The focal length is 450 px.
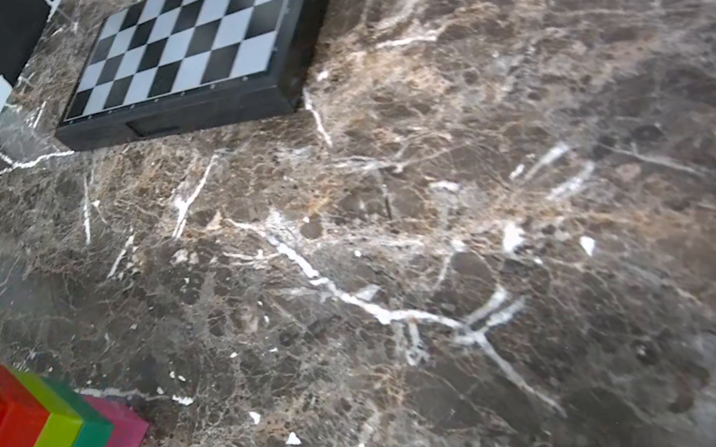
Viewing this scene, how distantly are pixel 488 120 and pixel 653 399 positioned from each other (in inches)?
5.89

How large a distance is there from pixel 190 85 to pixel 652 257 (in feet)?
1.039

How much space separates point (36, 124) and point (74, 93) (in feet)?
0.451

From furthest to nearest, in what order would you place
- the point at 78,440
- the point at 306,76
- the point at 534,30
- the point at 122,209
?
the point at 122,209, the point at 306,76, the point at 534,30, the point at 78,440

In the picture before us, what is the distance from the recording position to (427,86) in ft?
0.974

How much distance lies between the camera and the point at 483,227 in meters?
0.238

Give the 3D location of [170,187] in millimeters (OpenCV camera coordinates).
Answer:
(-157, -27, 360)

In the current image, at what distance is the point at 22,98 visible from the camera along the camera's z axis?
584mm

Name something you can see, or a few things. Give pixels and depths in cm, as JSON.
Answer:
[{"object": "chequered board", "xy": [195, 32], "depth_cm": 38.9}]

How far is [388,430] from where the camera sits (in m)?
0.206

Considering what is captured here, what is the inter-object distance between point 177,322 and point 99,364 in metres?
0.077

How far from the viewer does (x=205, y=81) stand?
349mm

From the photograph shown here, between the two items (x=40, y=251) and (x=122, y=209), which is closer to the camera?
(x=122, y=209)

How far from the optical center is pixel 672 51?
9.63 inches

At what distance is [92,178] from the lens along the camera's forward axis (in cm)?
41.7

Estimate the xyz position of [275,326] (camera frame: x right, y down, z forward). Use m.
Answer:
(-0.050, 0.058, 0.258)

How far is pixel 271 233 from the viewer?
0.960 feet
